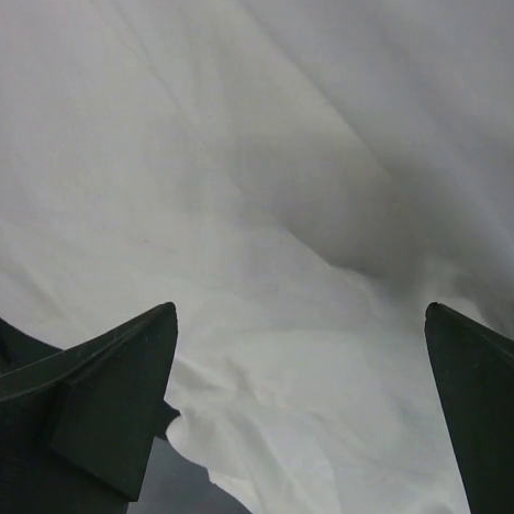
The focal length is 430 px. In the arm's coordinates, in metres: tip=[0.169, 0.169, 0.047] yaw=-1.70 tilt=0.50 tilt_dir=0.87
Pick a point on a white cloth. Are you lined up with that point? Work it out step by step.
White cloth: pixel (303, 167)
Going straight down, the gripper lands at: (339, 258)
Offset right in the picture ~ -0.016 m
Offset up in the picture ~ 0.037 m
Picture right, in the arm's axes = (cos(yaw), sin(yaw)) = (cos(-1.70), sin(-1.70)) = (-0.129, -0.992)
Picture up, in the arm's axes = (-sin(yaw), cos(yaw)) = (0.992, -0.129)
Move = offset right * picture right + offset up * picture up = -0.016 * (-0.129, -0.992) + 0.037 * (0.992, -0.129) = (0.039, 0.011) m
Goal = tip + move = (0.169, 0.169) + (0.039, 0.011) = (0.208, 0.180) m
Distance to move = sqrt(0.039**2 + 0.011**2) = 0.041 m
Lined up (within 0.02 m)? 0.041 >= 0.02, so no
